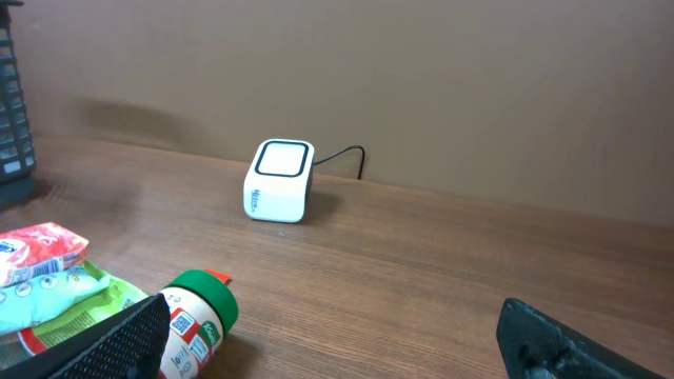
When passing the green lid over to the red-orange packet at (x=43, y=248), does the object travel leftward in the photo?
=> yes
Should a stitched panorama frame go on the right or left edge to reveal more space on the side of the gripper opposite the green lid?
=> right
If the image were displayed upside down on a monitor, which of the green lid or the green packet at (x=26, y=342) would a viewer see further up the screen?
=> the green packet
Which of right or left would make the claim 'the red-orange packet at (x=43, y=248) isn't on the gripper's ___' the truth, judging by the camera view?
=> right
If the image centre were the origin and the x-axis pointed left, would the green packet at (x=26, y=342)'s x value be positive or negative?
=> positive
